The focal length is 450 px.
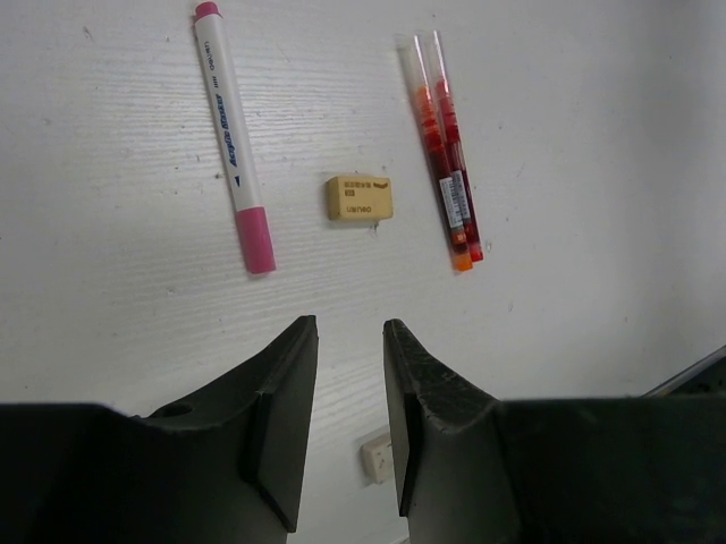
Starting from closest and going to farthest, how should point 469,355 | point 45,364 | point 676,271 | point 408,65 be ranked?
point 45,364 < point 408,65 < point 469,355 < point 676,271

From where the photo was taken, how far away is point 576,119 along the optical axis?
347 millimetres

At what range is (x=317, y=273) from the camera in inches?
8.99

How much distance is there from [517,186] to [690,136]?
27.9 centimetres

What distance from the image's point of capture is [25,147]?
16.5cm

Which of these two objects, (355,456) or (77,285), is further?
(355,456)

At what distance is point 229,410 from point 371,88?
21.7 centimetres

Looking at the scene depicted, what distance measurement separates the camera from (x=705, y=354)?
462mm

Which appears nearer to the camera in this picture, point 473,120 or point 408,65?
point 408,65

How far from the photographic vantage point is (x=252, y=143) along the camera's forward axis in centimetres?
21.1

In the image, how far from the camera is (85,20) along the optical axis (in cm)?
17.6

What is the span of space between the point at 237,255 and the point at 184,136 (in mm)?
57

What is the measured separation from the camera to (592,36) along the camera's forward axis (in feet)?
1.185

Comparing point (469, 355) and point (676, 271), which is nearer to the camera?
point (469, 355)

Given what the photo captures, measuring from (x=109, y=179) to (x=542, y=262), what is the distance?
276 mm

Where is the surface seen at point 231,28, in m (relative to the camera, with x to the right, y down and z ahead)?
(-0.063, -0.117, 0.207)

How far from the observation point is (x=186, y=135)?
0.642 feet

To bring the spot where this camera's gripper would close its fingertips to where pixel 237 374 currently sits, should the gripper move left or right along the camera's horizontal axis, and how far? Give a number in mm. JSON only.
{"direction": "left", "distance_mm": 22}

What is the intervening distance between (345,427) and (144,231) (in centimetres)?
13.8

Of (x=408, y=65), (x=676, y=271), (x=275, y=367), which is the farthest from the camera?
(x=676, y=271)

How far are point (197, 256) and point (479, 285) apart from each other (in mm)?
175

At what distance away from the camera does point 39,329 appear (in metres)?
0.167

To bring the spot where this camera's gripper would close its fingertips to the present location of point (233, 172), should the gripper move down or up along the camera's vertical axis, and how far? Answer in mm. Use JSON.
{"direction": "up", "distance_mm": 64}

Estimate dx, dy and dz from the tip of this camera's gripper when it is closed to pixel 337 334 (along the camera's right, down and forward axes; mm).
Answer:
(-9, 14, 84)

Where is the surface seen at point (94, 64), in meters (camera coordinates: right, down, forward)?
(-0.110, -0.087, 0.177)

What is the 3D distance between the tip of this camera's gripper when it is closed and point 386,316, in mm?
103

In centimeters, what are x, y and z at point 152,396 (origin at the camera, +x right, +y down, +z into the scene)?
(-9.1, 5.0, 18.7)
